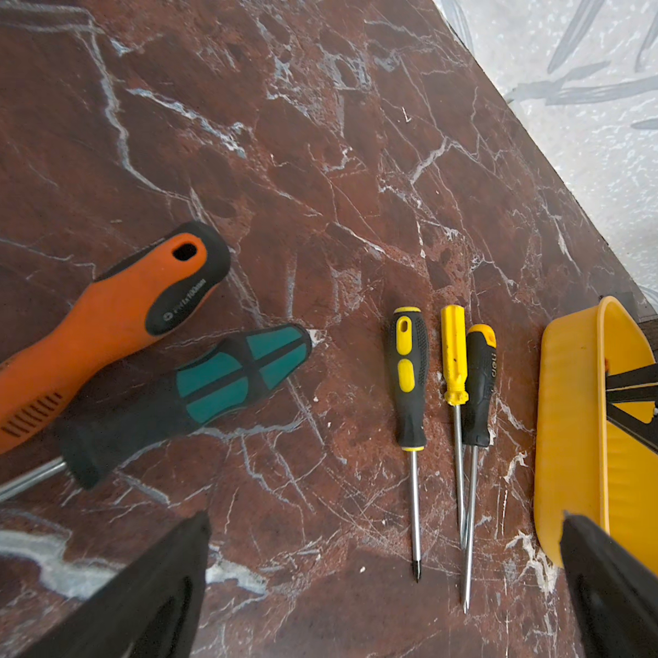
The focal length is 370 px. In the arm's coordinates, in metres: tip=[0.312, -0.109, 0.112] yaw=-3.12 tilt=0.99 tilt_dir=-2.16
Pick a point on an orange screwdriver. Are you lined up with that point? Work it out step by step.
Orange screwdriver: pixel (86, 341)
Spot straight below the gripper: (235, 496)
Error right in the image ≈ -0.065 m
Error up in the image ≈ 0.053 m
Image right, in the arm's axes = (cos(yaw), sin(yaw)) = (cos(-3.12), sin(-3.12)) = (-1.000, -0.022)
Image up, in the arm's axes = (-sin(yaw), cos(yaw)) = (0.022, -1.000)
Move = error right * image right + error up * image up = -0.065 * (-1.000, -0.022) + 0.053 * (0.022, -1.000) = (0.066, -0.052) m
Target = tip + move = (0.312, -0.109) + (0.066, -0.052) = (0.378, -0.161) m
Distance to move = sqrt(0.066^2 + (-0.052)^2) = 0.084 m
Lined up (within 0.02 m)? 0.084 >= 0.02, so no
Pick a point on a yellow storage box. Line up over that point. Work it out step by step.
Yellow storage box: pixel (571, 432)
Spot straight below the gripper: (235, 496)
Error right in the image ≈ 0.267 m
Error up in the image ≈ 0.030 m
Image right, in the arm's axes = (cos(yaw), sin(yaw)) = (cos(-3.12), sin(-3.12)) = (-1.000, -0.022)
Image up, in the arm's axes = (-sin(yaw), cos(yaw)) = (0.022, -1.000)
Move = error right * image right + error up * image up = 0.267 * (-1.000, -0.022) + 0.030 * (0.022, -1.000) = (-0.266, -0.036) m
Target = tip + move = (0.312, -0.109) + (-0.266, -0.036) = (0.046, -0.145) m
Distance to move = sqrt((-0.266)^2 + (-0.036)^2) = 0.268 m
Lined up already (within 0.02 m)? 0.268 >= 0.02, so no
